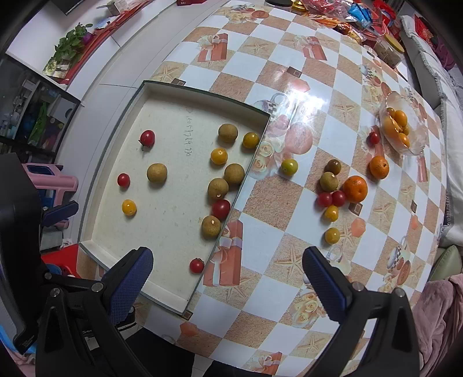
(1) If I'm looking through this camera, how far away is the brown fruit near x=233, y=174? Use cm. Round it.
Solution: Roughly 21 centimetres
(2) With the gripper opened to 4 centimetres, will the brown fruit near x=233, y=174 fit between the fingers? Write 1 for yes and 0 for no.
Solution: 1
(3) camera to the shallow white tray near x=166, y=223 distance pls
Use cm. Round it.
Solution: Roughly 23 centimetres
